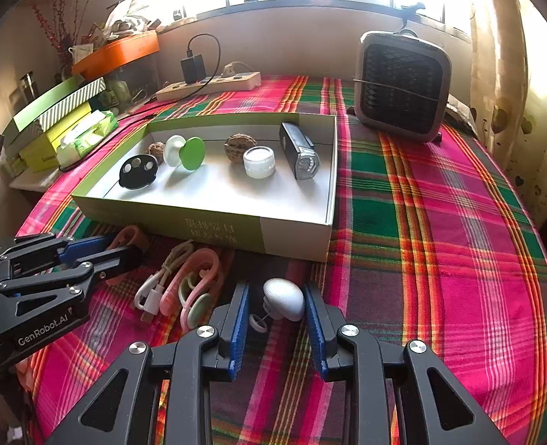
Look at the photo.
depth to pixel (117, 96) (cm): 44.2
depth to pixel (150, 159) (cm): 20.6
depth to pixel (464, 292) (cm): 11.0
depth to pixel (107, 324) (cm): 11.5
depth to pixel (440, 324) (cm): 10.0
